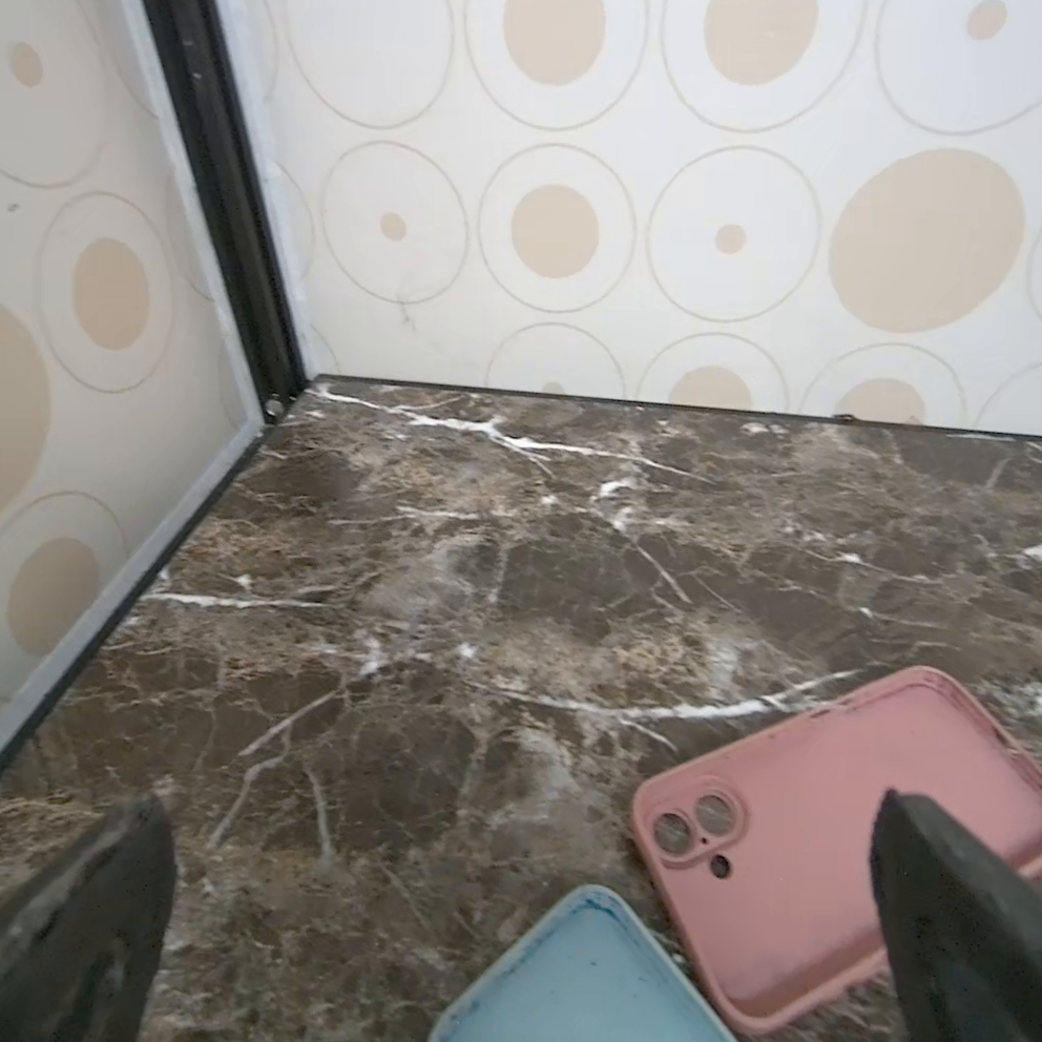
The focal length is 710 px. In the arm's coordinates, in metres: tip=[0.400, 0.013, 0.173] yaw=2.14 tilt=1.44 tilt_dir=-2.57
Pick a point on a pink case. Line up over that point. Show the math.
Pink case: pixel (783, 937)
Spot straight below the gripper: below the picture
Gap right in the picture ≈ 0.081 m
Gap up in the picture ≈ 0.054 m
Picture right, in the arm's axes = (cos(yaw), sin(yaw)) = (cos(2.14), sin(2.14)) = (-0.539, 0.842)
Picture up, in the arm's axes = (-sin(yaw), cos(yaw)) = (-0.842, -0.539)
Move = gap right * picture right + gap up * picture up = 0.081 * (-0.539, 0.842) + 0.054 * (-0.842, -0.539) = (-0.089, 0.039) m
Goal = tip + move = (0.400, 0.013) + (-0.089, 0.039) = (0.311, 0.052) m
Length of the move = sqrt((-0.089)^2 + 0.039^2) = 0.097 m
Lined up to begin with (within 0.02 m)? 0.097 >= 0.02, so no
